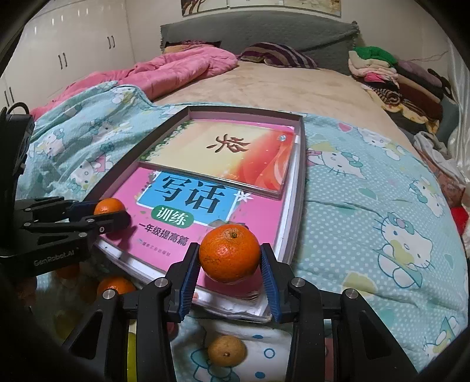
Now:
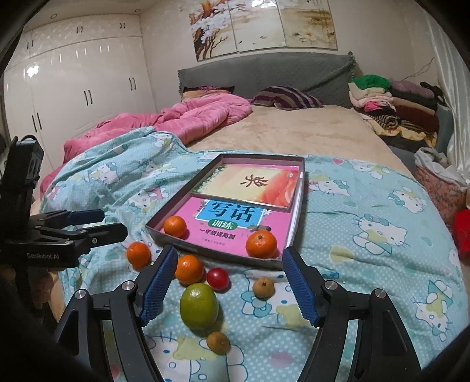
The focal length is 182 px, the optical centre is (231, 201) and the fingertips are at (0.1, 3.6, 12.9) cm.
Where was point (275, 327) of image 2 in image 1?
out of view
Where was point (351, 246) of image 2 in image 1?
[375, 274]
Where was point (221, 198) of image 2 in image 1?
[177, 170]
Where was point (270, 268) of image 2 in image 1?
[243, 322]
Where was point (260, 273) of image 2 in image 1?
[225, 326]
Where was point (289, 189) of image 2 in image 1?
[281, 159]
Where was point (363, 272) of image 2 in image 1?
[381, 312]
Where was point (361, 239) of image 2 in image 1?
[388, 263]
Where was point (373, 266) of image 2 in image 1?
[395, 303]
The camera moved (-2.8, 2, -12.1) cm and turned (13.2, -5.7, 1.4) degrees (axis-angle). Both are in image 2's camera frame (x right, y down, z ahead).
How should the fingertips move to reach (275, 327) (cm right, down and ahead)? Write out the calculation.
In image 1: out of view, so can't triangulate
Depth by eye ~ 14.7 cm
Right of the camera ~ 4.4 cm
Down from the camera ~ 12.7 cm
Offset = (right, down, depth) - fingertips = (4.4, 12.7, 14.7) - (0.1, 3.6, 12.9) = (4.3, 9.1, 1.8) cm
Would closing now pinch that exact spot? no
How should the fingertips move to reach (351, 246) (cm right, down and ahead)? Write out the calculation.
In image 1: (375, 274)
Lens distortion: too large to triangulate
Depth by eye ~ 20.1 cm
Right of the camera ~ 16.1 cm
Down from the camera ~ 6.1 cm
Offset = (right, down, depth) - fingertips = (16.1, 6.1, 20.1) - (0.1, 3.6, 12.9) = (16.0, 2.5, 7.2) cm
Would closing now pinch that exact spot? no
